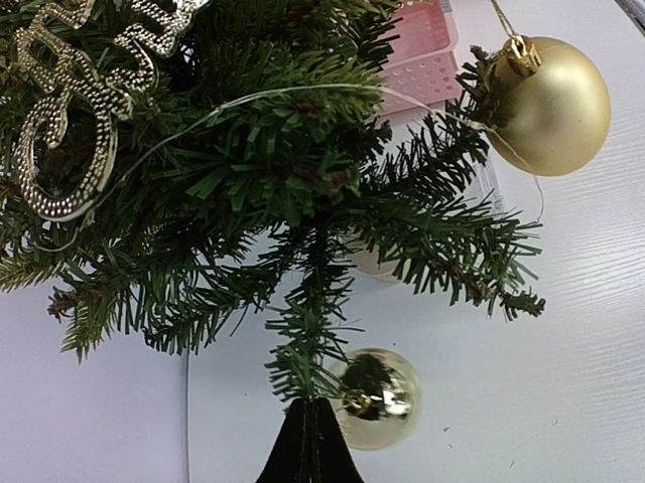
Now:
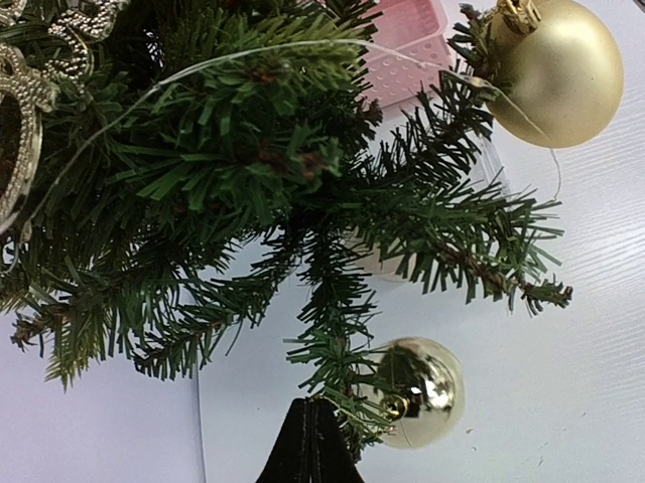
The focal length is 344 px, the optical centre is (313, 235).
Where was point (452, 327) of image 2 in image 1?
[437, 329]
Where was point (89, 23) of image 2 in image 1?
[154, 40]
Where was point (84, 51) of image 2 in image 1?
[150, 66]
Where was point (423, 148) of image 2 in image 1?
[425, 163]
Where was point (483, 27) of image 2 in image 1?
[488, 67]
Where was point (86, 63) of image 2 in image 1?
[152, 77]
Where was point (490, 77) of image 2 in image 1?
[489, 113]
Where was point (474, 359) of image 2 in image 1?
[455, 361]
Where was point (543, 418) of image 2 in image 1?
[517, 421]
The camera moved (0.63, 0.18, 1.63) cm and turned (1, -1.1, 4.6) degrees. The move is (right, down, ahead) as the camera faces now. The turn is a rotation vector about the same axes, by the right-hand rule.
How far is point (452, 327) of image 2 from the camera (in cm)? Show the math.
Match in image 1: (437, 329)
Lens distortion: too large to triangulate
Depth by eye ≈ 28.1 cm
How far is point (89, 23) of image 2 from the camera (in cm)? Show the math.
Match in image 1: (154, 40)
Lens distortion: too large to triangulate
Depth by eye ≈ 4.8 cm
